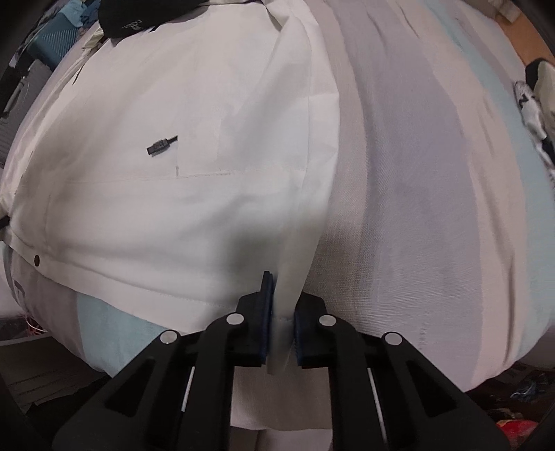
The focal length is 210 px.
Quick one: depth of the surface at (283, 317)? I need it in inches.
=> Its depth is about 3.7 inches.
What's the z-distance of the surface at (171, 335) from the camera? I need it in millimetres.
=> Around 67 millimetres.
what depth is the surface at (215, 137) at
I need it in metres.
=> 0.141 metres, roughly.
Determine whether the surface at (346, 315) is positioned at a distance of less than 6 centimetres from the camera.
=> No.
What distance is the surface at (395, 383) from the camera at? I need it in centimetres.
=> Roughly 4.8 centimetres from the viewpoint.
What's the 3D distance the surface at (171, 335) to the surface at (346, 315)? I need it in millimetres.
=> Somewhere around 108 millimetres.
